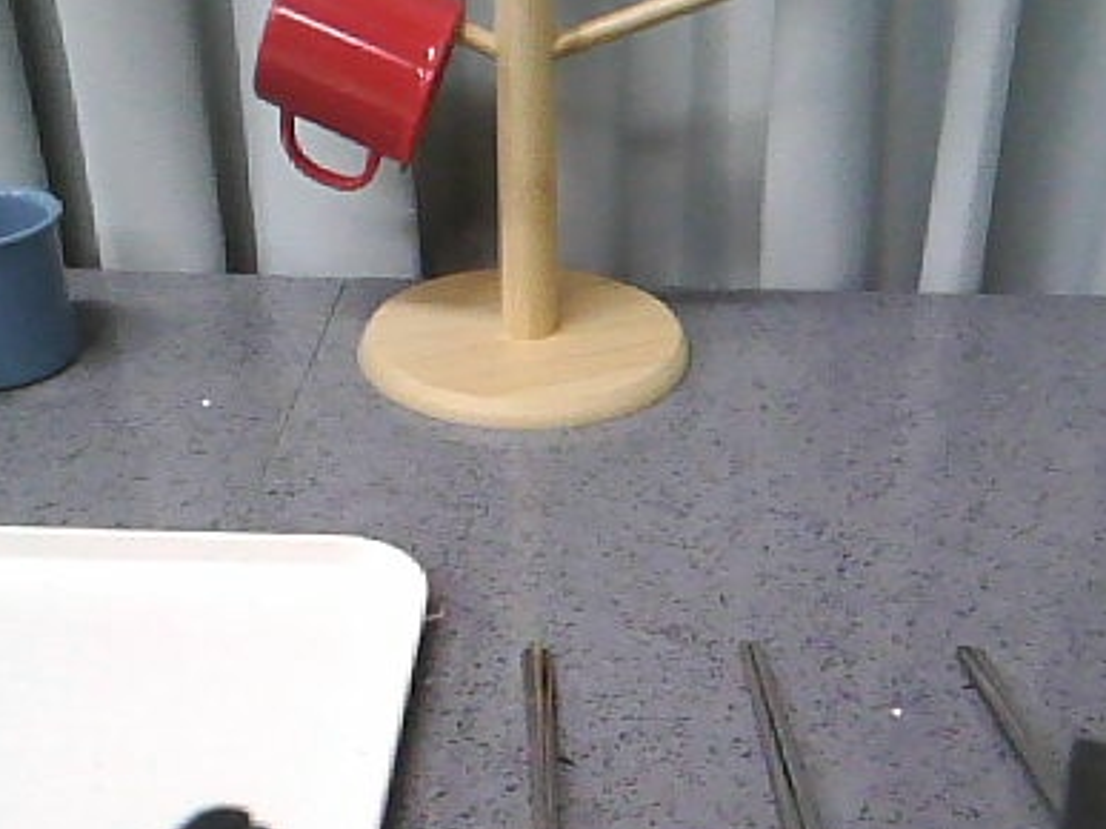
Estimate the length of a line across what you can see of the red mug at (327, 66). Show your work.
Real size ≈ 6.8 cm
Edge pixels: (261, 42), (430, 104)
Size in pixels = √((430 − 261)² + (104 − 42)²) = 180 px
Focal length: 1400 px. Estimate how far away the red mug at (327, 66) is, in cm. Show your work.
Distance = focal length × real size / size in pixels = 1400 × 6.8 / 180 = 52.9 cm
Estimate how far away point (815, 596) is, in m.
0.49
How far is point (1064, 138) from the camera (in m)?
0.70
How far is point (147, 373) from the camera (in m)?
0.62
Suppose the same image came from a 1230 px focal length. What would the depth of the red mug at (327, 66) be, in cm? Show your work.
Distance = focal length × real size / size in pixels = 1230 × 6.8 / 180 = 46.5 cm
